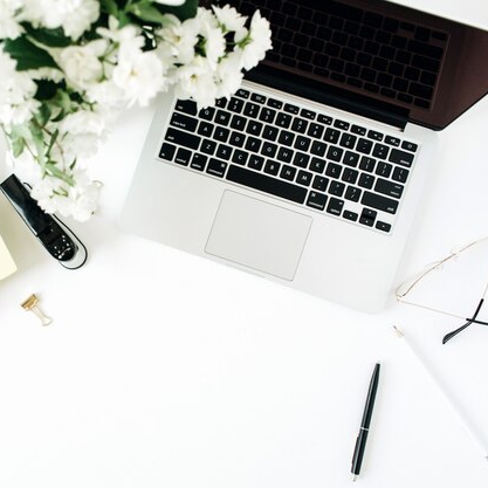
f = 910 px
Tell me how long the black keyboard key @ (267, 184) is, end to end. A rough figure will do.
about 92 millimetres
Identify the larger of the laptop keyboard and the laptop trackpad.
the laptop keyboard
what is distance of the laptop trackpad to the camera
A rough figure will do.
about 1027 millimetres
